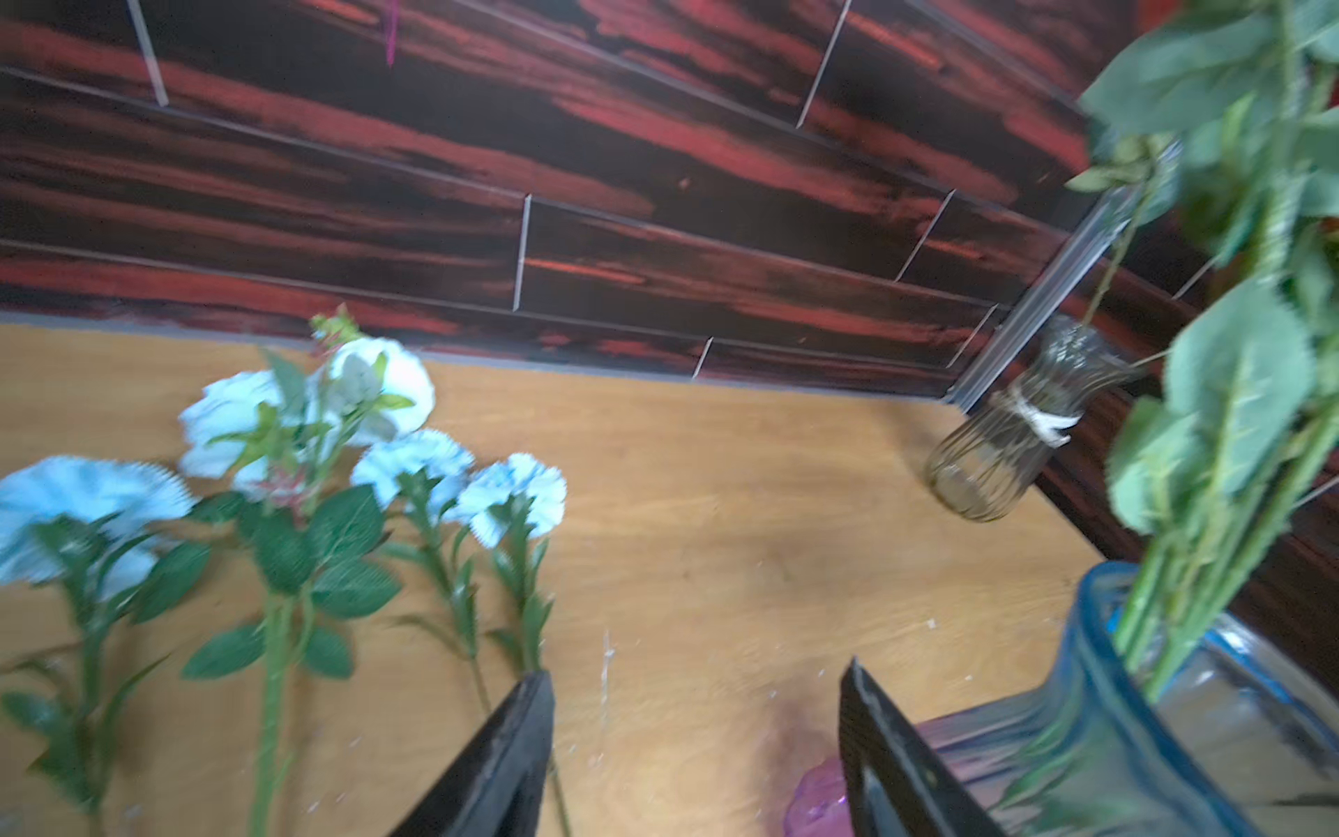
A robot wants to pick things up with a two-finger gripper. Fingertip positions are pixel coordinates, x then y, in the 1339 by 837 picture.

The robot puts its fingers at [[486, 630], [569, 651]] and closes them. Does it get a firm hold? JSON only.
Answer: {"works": true}

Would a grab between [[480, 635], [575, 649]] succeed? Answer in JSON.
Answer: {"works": true}

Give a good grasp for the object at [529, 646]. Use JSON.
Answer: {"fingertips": [[501, 628], [558, 639]]}

